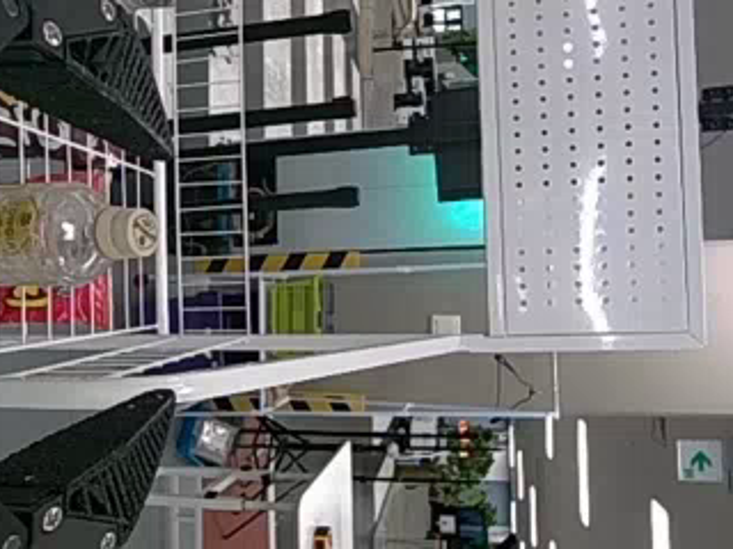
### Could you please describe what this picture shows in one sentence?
The picture, which appears turned on its side, shows two black gripper fingers near a white wire basket holding a clear bottle with a cream cap, with a white perforated panel and an indoor space with a table, plants and ceiling lights behind.

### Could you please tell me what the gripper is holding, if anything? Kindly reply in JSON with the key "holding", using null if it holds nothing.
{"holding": null}

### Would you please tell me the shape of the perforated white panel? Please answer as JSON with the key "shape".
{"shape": "rectangular"}

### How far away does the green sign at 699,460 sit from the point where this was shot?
approximately 2.64 metres

